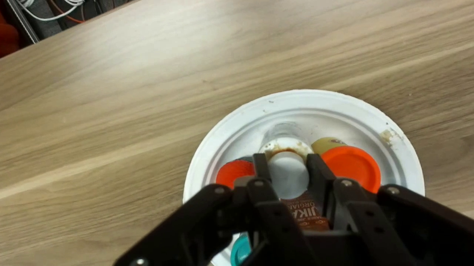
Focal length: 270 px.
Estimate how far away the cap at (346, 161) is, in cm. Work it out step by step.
Actual size: about 4.4 cm
Edge pixels: (325, 151), (380, 177)
Size in pixels = sqrt((380 - 325)^2 + (177 - 151)^2) = 61 px
Distance from the camera = focal length * actual size / size in pixels = 270 * 4.4 / 61 = 19.5 cm
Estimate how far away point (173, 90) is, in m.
0.253
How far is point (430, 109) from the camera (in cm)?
23.7
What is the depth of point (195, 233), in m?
0.096
